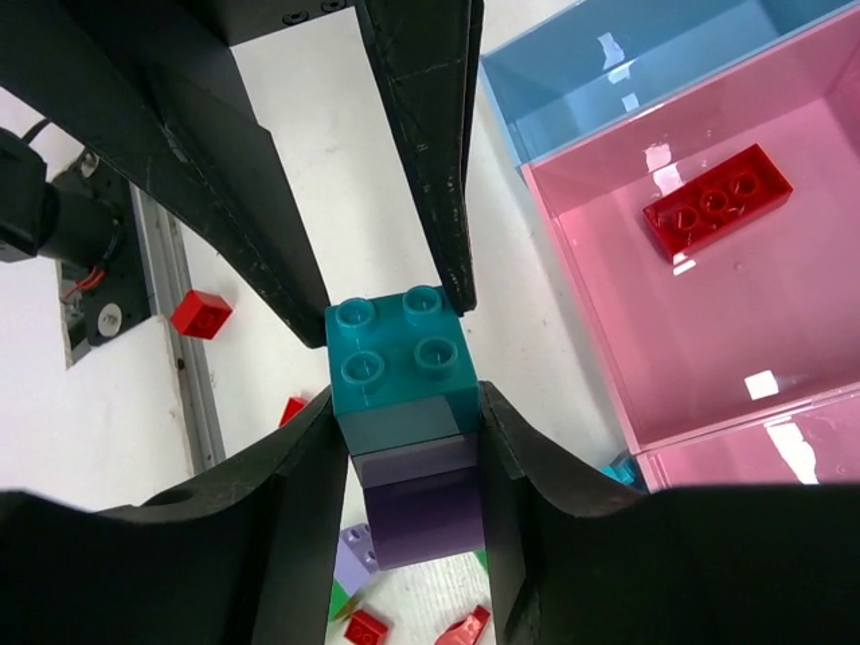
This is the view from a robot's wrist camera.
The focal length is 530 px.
Please identify which of the light blue end bin near (x=605, y=59) and the teal-on-green lego near (x=398, y=352) is nearest the camera. Return JSON.
=> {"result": "teal-on-green lego"}
Planning a pinch grasp on the teal-on-green lego near (x=398, y=352): how wide is it, in centimetres? Return JSON.
=> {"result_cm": 3.1}
How far off is the wide pink bin near (x=730, y=346) from whoever took this picture, in centimetres? Return JSON.
=> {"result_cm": 28.2}
